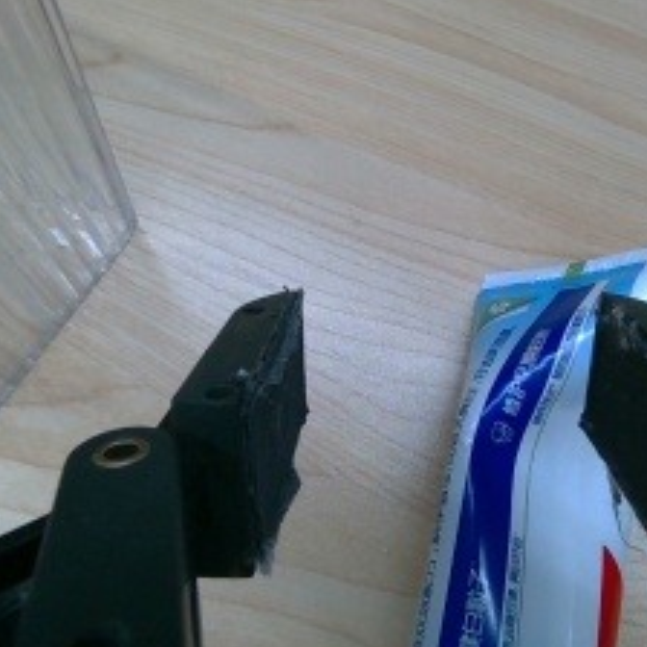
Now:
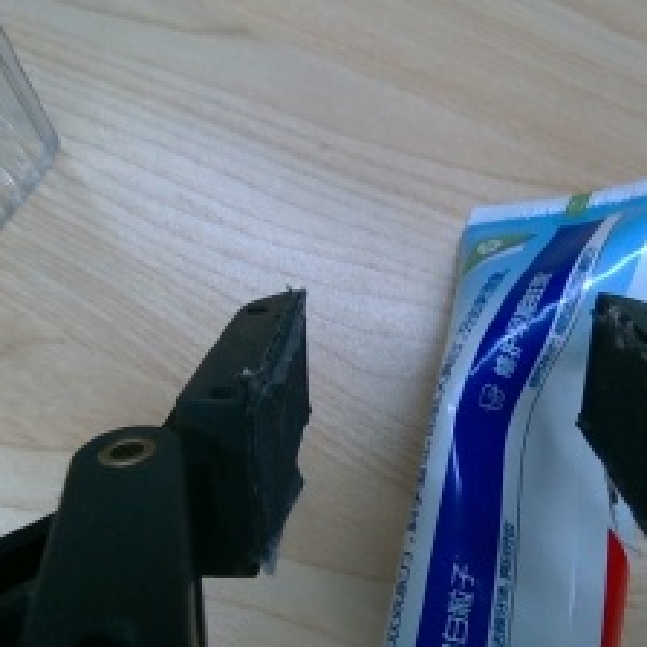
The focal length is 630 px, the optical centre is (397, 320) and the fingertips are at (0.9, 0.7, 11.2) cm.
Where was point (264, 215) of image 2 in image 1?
[307, 281]
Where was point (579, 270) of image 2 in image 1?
[573, 326]
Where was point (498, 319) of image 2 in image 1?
[506, 367]
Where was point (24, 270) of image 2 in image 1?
[107, 328]
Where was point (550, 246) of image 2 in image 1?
[550, 307]
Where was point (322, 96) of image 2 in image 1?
[356, 181]
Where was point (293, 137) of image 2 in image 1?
[331, 215]
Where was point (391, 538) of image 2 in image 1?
[417, 558]
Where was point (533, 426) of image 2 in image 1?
[538, 455]
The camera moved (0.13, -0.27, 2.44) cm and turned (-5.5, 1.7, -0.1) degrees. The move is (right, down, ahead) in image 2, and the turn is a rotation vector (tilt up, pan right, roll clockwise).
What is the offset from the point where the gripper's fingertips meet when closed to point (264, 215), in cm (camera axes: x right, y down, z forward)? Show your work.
Match in image 1: (307, 281)
Lens distortion: small
Corrected for the turn = (307, 281) rotated by (5.5, -1.7, 0.1) degrees = (287, 219)
Shift in x = 287 - 264 = 23 px
Pixels from centre = 287 - 397 = -110 px
Depth = (focal length * move right - pixels from centre * move ahead) / shift = (630 * 0.13 - (-110) * 2.44) / 23 = (81.9 - (-268.4)) / 23 = 350.3 / 23 = 15.2 cm
Right of the camera = (x - centre x) * depth / focal length = (264 - 397) * 15.2 / 630 = -3.2 cm
Down from the camera = (y - centre y) * depth / focal length = (215 - 320) * 15.2 / 630 = -2.5 cm
Offset = (right, down, depth) - fingertips = (-3.2, -2.5, 15.2) - (0.9, 0.7, 11.2) = (-4.1, -3.2, 4.0) cm
Is that point where the fingertips would close? no
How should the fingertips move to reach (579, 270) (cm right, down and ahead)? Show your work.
Match in image 1: (573, 326)
Lens distortion: small
Corrected for the turn = (573, 326) rotated by (5.5, -1.7, 0.1) degrees = (554, 266)
Shift in x = 554 - 579 = -25 px
Pixels from centre = 554 - 397 = 157 px
Depth = (focal length * move right - pixels from centre * move ahead) / shift = (630 * 0.13 - 157 * 2.44) / (-25) = (81.9 - 383.08) / (-25) = -301.18 / (-25) = 12.0 cm
Right of the camera = (x - centre x) * depth / focal length = (579 - 397) * 12.0 / 630 = 3.5 cm
Down from the camera = (y - centre y) * depth / focal length = (270 - 320) * 12.0 / 630 = -1.0 cm
Offset = (right, down, depth) - fingertips = (3.5, -1.0, 12.0) - (0.9, 0.7, 11.2) = (2.6, -1.7, 0.8) cm
Is that point where the fingertips would close? maybe
